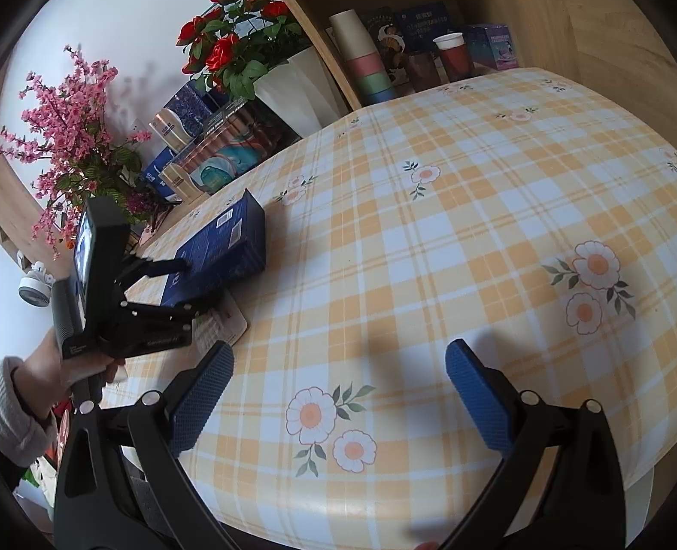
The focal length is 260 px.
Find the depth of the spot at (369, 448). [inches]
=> roughly 5 inches
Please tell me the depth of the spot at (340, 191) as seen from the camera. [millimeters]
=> roughly 287 millimeters
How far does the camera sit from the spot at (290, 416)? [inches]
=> roughly 6 inches
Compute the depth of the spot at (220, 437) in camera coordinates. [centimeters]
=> roughly 17 centimeters
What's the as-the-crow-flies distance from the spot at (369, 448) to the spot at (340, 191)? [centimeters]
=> roughly 25 centimeters
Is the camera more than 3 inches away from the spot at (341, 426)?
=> yes
